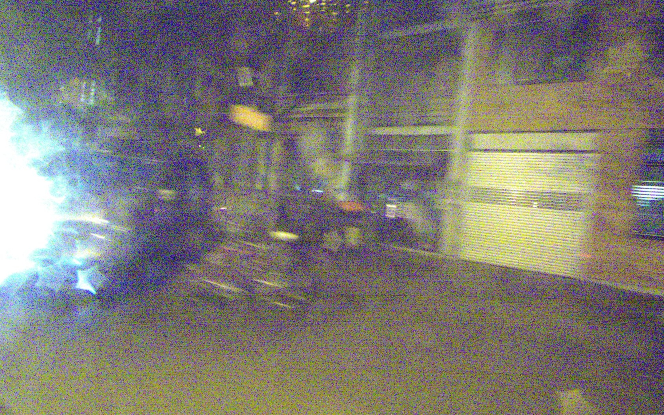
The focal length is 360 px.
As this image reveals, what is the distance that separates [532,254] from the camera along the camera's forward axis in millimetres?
9980

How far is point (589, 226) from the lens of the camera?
9.31 meters

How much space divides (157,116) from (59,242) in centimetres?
1445

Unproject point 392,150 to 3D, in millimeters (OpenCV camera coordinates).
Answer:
(2059, -1883, 12376)

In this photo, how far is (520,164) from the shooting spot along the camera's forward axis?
10.3m

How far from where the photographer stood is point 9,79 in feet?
36.0

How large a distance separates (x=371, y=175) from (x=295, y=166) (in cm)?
496

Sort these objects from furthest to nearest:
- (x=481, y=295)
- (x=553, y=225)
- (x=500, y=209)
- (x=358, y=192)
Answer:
(x=358, y=192)
(x=500, y=209)
(x=553, y=225)
(x=481, y=295)

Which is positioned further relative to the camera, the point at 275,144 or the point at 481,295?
the point at 275,144

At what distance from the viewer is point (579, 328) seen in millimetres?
5280

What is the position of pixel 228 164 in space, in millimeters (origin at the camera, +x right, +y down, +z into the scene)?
(-4561, -1818, 15778)

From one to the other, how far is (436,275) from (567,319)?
2.75m

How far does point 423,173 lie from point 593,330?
7.16 meters

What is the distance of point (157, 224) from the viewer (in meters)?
5.02

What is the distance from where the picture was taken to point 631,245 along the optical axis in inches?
346

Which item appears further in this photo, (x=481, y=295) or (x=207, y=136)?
(x=207, y=136)

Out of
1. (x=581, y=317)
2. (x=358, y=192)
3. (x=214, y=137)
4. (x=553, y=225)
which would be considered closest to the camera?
(x=581, y=317)

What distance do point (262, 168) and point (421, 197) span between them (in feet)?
21.5

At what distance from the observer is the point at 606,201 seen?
9.09 metres

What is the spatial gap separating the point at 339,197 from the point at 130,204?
8.86 meters

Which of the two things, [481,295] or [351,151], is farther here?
[351,151]

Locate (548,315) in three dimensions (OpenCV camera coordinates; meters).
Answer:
(3.56, 1.71, 5.91)

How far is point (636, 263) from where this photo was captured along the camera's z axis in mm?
8707
